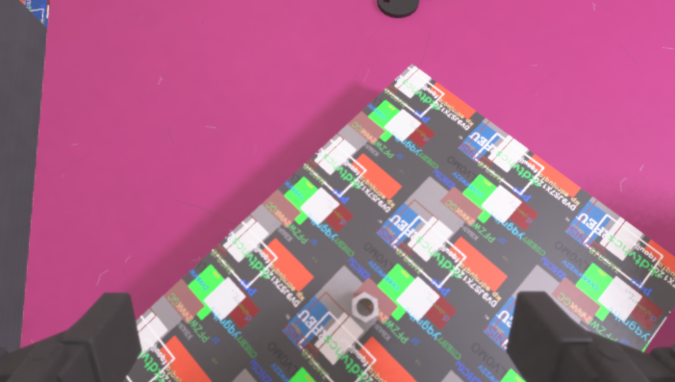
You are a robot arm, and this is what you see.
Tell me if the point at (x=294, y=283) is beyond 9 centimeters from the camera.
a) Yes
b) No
a
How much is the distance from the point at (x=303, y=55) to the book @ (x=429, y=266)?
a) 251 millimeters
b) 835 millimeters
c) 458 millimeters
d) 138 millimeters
d
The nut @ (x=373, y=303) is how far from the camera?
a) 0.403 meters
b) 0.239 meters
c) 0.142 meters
c
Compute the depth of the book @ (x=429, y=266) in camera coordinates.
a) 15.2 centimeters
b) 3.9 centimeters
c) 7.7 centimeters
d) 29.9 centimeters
a
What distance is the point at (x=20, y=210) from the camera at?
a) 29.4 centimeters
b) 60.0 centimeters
b
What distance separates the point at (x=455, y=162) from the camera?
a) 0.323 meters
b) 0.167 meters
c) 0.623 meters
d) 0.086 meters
b
